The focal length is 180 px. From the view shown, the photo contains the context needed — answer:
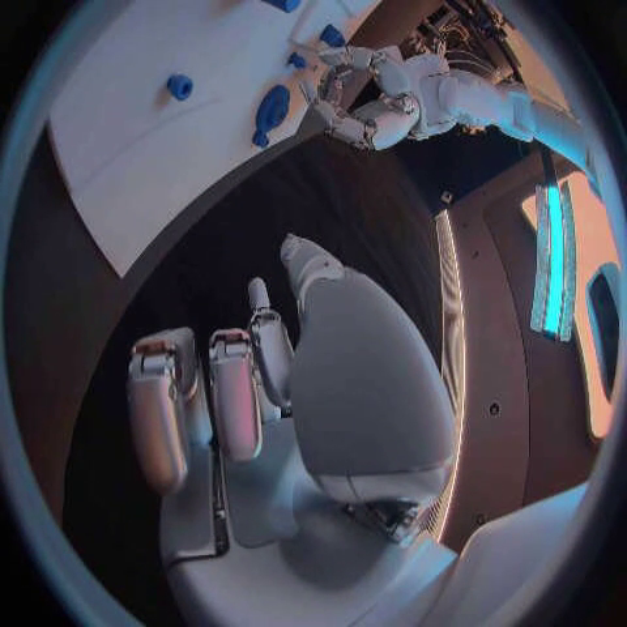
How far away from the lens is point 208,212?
24.1 centimetres

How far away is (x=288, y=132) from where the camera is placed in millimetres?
287

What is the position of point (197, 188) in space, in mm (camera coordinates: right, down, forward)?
(-141, -126, 174)

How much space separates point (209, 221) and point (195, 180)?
3.57 inches

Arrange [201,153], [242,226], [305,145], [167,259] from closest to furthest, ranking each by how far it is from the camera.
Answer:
[201,153], [167,259], [242,226], [305,145]

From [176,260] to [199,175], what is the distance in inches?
4.14

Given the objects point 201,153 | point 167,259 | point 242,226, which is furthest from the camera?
point 242,226

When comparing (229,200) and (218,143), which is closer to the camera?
(218,143)

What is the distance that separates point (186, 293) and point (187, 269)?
28 mm

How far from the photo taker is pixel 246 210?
0.976 feet

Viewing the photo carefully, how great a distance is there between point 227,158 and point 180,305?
0.583 ft

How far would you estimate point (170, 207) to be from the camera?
14.5 centimetres

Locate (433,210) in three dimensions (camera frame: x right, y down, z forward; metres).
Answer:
(2.035, -1.359, 2.305)

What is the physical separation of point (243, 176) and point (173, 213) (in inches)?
6.97

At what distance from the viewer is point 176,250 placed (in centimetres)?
20.7

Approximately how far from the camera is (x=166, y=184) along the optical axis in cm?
12.0

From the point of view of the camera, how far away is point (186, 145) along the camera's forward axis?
4.37 inches

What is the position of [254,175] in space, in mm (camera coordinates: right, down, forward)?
(-113, -224, 306)

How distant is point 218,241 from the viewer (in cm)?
25.9

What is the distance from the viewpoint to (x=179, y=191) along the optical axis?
0.144m

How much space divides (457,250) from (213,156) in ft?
9.175

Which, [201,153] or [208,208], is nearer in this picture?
[201,153]
